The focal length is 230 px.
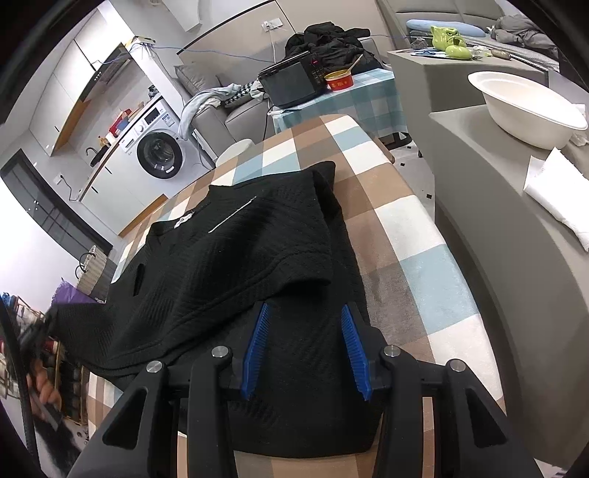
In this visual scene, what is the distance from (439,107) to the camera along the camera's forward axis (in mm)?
414

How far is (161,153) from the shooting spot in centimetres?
179.4

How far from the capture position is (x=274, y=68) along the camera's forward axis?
0.724 meters

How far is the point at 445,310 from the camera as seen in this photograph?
5.41 inches

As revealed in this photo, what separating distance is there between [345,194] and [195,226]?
235 mm

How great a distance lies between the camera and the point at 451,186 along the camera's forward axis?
21.3 cm

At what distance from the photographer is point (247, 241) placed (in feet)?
0.583

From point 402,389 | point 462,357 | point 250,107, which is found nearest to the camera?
point 402,389

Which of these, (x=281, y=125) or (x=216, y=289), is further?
(x=281, y=125)

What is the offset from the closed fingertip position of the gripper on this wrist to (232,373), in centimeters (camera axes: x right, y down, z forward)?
(-2.5, 0.5, -6.3)

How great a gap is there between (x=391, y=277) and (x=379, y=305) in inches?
1.01

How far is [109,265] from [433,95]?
206.9cm

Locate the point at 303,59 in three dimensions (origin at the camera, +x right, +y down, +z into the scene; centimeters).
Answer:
(0.1, -81.5, 69.4)

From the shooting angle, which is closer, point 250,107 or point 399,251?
point 399,251

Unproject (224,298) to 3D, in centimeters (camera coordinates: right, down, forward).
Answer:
(-6.2, 3.7, 16.7)

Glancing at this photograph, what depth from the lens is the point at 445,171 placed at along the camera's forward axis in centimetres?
21.5

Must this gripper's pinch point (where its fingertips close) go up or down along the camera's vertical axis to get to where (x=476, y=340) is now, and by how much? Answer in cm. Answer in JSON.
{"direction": "down", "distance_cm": 2.6}

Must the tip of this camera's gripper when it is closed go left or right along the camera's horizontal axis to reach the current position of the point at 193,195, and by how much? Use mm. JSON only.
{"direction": "left", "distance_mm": 256}

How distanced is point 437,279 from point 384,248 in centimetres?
5.6

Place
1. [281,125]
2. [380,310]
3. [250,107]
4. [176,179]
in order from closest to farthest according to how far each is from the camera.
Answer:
[380,310] → [281,125] → [250,107] → [176,179]

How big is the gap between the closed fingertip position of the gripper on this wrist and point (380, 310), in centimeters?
6.7

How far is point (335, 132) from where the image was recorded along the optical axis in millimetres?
353

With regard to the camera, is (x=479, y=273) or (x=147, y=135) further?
(x=147, y=135)

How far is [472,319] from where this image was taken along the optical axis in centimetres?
12.3

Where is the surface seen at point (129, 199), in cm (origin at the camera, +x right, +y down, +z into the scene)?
(-218.0, -65.8, 214.1)

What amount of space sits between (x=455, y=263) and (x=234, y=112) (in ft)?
6.084

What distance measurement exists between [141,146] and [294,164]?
220.3cm
